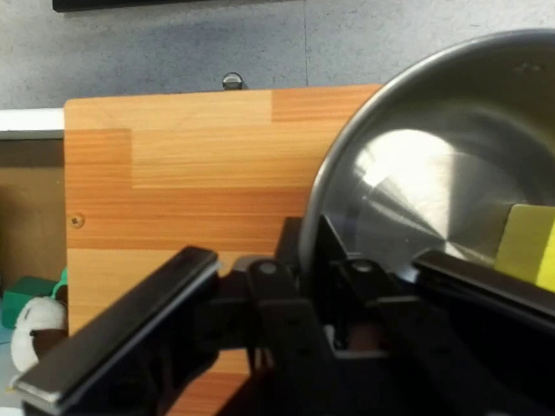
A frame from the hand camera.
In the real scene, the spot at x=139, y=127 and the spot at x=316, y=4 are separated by 64.9 cm, point to point.
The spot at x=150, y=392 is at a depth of 8.8 cm.
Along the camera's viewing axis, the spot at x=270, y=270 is 13.1 cm out.
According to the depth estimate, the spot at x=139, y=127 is 24.4 cm from the camera.
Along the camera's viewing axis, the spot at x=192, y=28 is 82.0 cm out.
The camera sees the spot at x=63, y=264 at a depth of 33.2 cm.
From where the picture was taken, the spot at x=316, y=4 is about 80.3 cm away.
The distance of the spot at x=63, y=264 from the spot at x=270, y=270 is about 25.4 cm.
